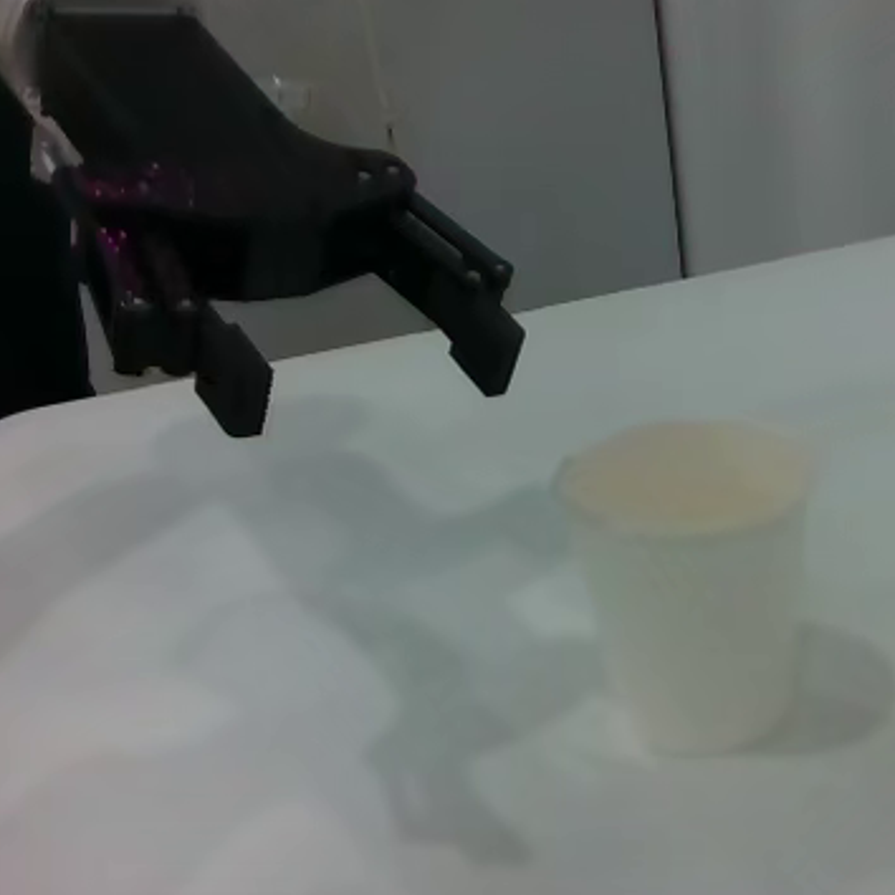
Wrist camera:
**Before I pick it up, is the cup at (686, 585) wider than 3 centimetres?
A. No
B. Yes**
B. Yes

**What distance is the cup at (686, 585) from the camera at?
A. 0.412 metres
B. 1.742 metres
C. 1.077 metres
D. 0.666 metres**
A. 0.412 metres

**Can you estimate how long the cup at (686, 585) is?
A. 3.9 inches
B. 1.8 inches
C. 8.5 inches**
A. 3.9 inches

